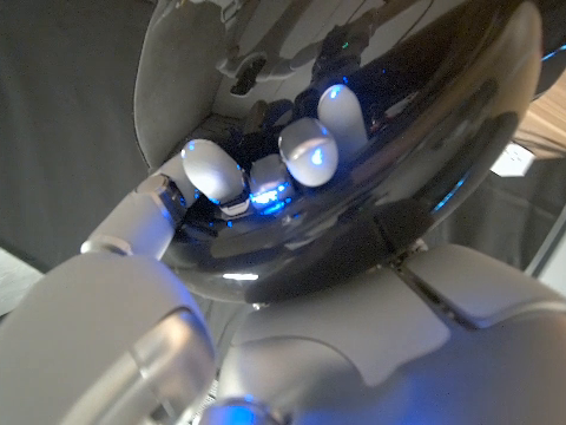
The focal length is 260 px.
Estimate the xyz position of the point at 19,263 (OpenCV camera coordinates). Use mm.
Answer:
(-1285, 230, 1248)

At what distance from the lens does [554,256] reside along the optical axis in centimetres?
63.7

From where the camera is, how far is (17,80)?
0.718 meters

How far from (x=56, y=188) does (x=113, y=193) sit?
0.181 meters

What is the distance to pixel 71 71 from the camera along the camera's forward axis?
69.4 cm

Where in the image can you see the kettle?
(380, 154)

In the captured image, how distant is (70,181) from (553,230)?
125.4 centimetres

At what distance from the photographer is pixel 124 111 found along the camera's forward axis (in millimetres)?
687

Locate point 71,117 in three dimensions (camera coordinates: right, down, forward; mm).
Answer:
(-575, -236, 707)

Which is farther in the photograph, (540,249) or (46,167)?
(46,167)

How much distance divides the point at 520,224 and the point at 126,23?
107.8 centimetres

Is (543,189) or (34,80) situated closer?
(543,189)

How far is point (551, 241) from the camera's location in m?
0.641

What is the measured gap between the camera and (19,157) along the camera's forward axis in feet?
2.426

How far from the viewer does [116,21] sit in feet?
2.186

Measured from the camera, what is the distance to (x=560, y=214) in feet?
2.077

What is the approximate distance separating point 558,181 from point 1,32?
146.1cm
